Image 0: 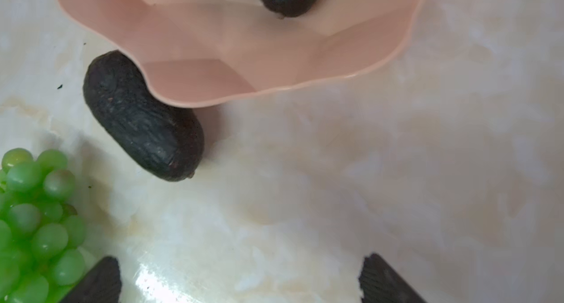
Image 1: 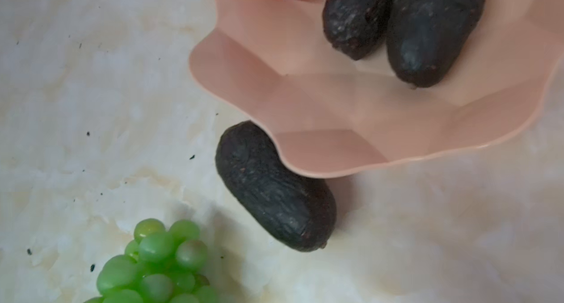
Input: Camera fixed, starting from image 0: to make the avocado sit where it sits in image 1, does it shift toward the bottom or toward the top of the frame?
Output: toward the bottom
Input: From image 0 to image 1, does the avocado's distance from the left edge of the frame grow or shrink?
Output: grow
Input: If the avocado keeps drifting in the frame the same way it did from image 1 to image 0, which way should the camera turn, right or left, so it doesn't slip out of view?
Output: left
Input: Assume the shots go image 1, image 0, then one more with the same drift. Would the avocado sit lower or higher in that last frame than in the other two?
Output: higher
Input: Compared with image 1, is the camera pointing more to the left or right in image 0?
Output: right
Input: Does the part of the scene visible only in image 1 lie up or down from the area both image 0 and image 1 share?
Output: up
